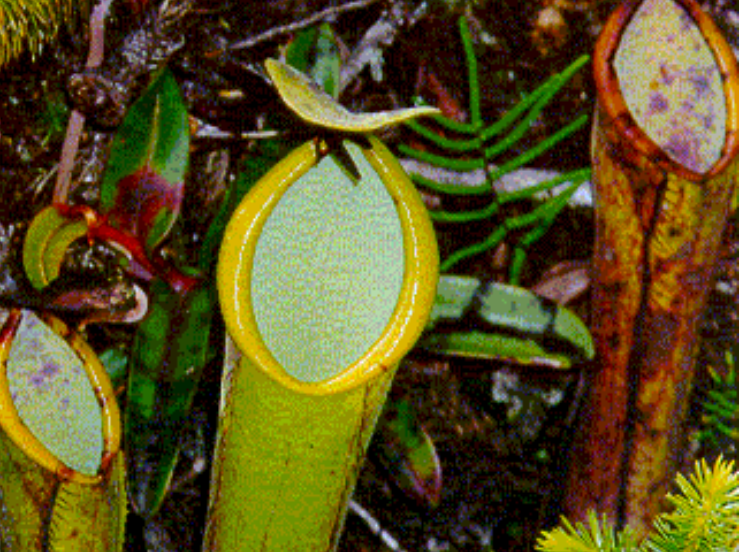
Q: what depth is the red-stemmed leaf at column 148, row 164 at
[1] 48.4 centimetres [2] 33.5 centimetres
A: 2
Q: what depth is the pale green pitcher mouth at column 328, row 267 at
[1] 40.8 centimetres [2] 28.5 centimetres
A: 2
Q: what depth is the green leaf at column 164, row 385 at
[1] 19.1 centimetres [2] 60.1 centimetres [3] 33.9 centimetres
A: 3
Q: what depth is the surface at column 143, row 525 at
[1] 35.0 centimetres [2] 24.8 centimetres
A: 1
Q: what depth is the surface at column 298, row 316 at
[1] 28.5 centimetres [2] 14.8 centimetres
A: 1
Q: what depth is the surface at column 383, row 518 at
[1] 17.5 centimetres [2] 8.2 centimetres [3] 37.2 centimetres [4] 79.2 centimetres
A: 3
